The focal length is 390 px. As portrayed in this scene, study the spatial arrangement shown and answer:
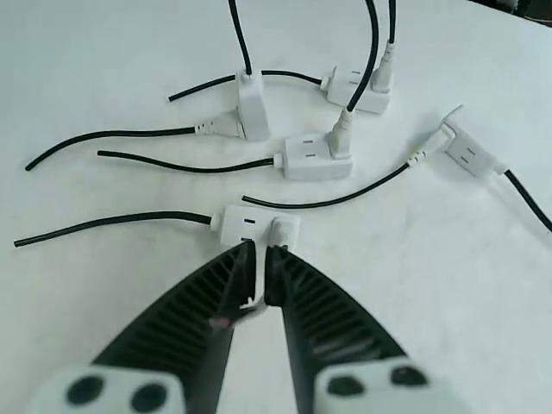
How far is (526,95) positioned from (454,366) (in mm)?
247

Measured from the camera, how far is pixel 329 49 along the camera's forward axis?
368 millimetres

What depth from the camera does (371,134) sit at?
31.4cm

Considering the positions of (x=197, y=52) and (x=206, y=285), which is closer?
(x=206, y=285)

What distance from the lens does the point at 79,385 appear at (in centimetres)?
7.3

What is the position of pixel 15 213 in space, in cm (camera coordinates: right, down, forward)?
(-18.1, 0.8, 27.9)

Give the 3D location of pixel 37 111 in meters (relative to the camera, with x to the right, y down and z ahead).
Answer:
(-0.197, -0.076, 0.332)

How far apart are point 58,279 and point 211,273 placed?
0.606 ft

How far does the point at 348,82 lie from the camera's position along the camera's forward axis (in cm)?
31.4

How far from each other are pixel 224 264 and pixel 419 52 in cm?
32.8

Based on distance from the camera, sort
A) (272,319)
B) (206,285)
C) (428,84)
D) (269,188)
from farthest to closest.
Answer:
(428,84) > (269,188) > (272,319) > (206,285)

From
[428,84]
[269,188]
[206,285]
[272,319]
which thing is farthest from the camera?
[428,84]

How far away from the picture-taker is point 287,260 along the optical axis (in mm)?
125

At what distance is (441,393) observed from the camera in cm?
7.2

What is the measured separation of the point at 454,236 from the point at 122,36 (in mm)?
345

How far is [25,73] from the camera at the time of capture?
1.167 ft

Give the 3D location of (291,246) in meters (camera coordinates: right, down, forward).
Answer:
(0.013, 0.029, 0.257)

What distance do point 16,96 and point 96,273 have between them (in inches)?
7.69

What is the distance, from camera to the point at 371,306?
0.801 ft

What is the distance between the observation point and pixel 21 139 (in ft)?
1.038

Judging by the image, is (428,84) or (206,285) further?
(428,84)

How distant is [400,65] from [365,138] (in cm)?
9.5

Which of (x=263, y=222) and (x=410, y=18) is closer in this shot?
(x=263, y=222)
